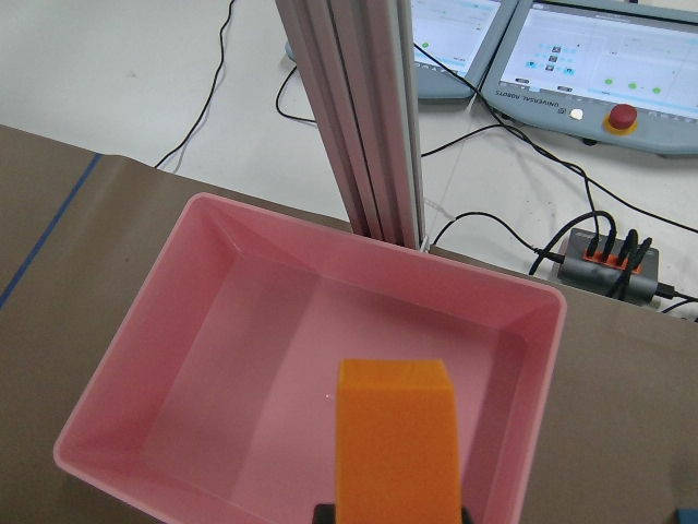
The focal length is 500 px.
### Please report the distance between the lens and pixel x=654, y=425. I need it in cm. No need to be exact. Say it as you would aloud.
forty-one centimetres

### Pixel x=443, y=495 — depth (cm)? No need to be exact. Say it as you would aloud.
twelve centimetres

### Range to pixel x=175, y=287 (cm)? No need to be exact. Say it as you would aloud.
forty-five centimetres

### distance from camera to pixel x=500, y=227 (cm)? No need to be exact. Say it as you would aloud.
sixty-one centimetres

### Checking: how far is pixel x=650, y=262 from my camera right now (cm)? No need to be exact. Say it as you would aloud.
fifty-four centimetres

### Checking: how far is pixel x=418, y=349 from my camera right now (cm)? No need to be exact. Say it as you would aloud.
forty-six centimetres

### Say how far pixel x=32, y=360 is from pixel x=175, y=287. I need it in cm. No need to be exact. Say it as you would aloud.
twenty centimetres

